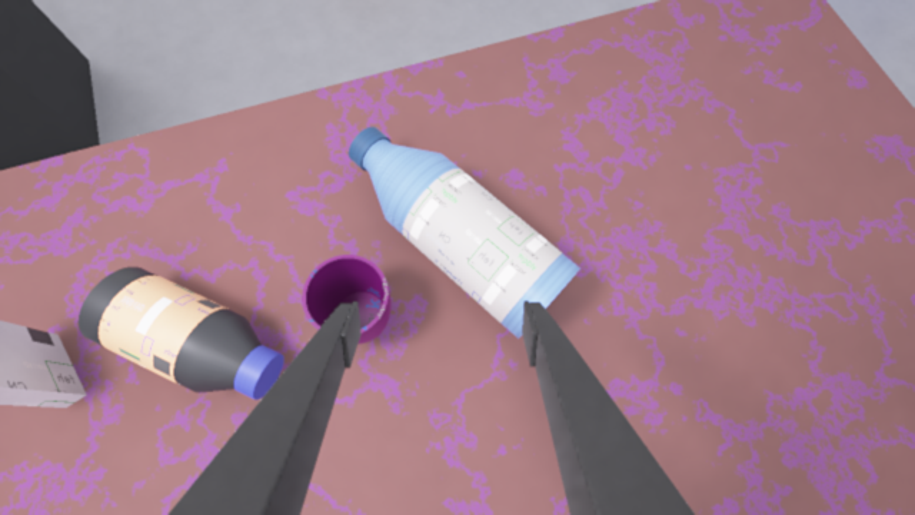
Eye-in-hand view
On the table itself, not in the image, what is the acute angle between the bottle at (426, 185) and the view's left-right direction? 43°
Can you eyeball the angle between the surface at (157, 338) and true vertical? 76°
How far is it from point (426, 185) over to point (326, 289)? 0.094 m
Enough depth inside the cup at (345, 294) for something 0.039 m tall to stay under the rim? Yes
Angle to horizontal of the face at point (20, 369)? 90°
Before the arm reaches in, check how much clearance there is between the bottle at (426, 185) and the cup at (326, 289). 0.034 m
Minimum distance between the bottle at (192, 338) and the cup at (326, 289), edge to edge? 0.029 m
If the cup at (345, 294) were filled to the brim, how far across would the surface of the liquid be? 0.046 m
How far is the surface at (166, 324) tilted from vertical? 84°
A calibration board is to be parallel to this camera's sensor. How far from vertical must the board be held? 70°
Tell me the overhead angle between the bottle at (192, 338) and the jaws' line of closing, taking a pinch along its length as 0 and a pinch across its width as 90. 25°
